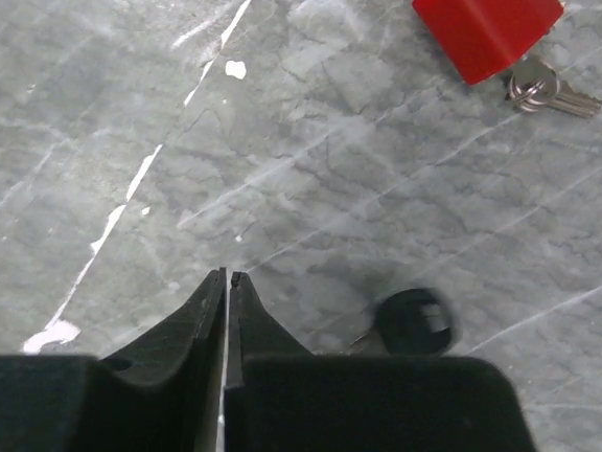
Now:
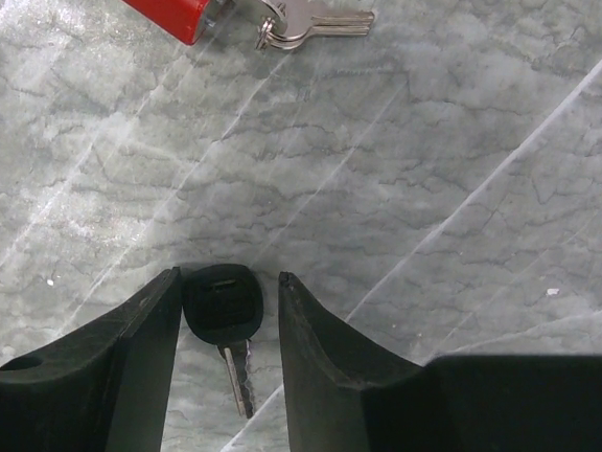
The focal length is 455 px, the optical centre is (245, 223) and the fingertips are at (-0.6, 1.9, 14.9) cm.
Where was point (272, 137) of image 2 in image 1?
[477, 177]
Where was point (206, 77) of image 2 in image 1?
[444, 111]
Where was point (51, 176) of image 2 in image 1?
[281, 150]
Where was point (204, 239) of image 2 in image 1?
[384, 243]
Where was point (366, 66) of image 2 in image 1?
[577, 143]
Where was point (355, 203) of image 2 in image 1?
[521, 253]
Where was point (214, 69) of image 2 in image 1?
[454, 106]
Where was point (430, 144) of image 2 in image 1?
out of view
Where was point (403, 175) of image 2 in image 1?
[571, 242]
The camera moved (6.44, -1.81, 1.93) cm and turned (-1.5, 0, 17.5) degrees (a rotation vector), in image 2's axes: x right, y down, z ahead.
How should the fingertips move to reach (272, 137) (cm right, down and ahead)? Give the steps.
In image 1: (477, 177)
Lens distortion: small
Without the rotation = (477, 177) rotated by (1.5, 0, -17.5) degrees = (452, 97)
Disparity in x = 452 - 272 = 180 px
Pixels from centre = 452 - 245 = 207 px
Depth = (focal length × move right - pixels from centre × move ahead) / disparity = (455 × 6.44 - 207 × 1.93) / 180 = (2930.2 - 399.51) / 180 = 2530.69 / 180 = 14.1 cm
Right of the camera = (x - centre x) × depth / focal length = (272 - 245) × 14.1 / 455 = 0.8 cm
Down from the camera = (y - centre y) × depth / focal length = (137 - 223) × 14.1 / 455 = -2.7 cm
Offset = (right, down, depth) - fingertips = (0.8, -2.7, 14.1) - (-0.6, 1.9, 14.9) = (1.4, -4.6, -0.8) cm
Between the fingers? no
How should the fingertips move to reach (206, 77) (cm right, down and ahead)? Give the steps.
In image 1: (444, 111)
Lens distortion: small
Without the rotation = (444, 111) rotated by (1.5, 0, -17.5) degrees = (401, 43)
Disparity in x = 401 - 206 = 195 px
Pixels from centre = 401 - 245 = 156 px
Depth = (focal length × move right - pixels from centre × move ahead) / disparity = (455 × 6.44 - 156 × 1.93) / 195 = (2930.2 - 301.08) / 195 = 2629.12 / 195 = 13.5 cm
Right of the camera = (x - centre x) × depth / focal length = (206 - 245) × 13.5 / 455 = -1.2 cm
Down from the camera = (y - centre y) × depth / focal length = (77 - 223) × 13.5 / 455 = -4.3 cm
Offset = (right, down, depth) - fingertips = (-1.2, -4.3, 13.5) - (-0.6, 1.9, 14.9) = (-0.6, -6.2, -1.4) cm
Between the fingers? no
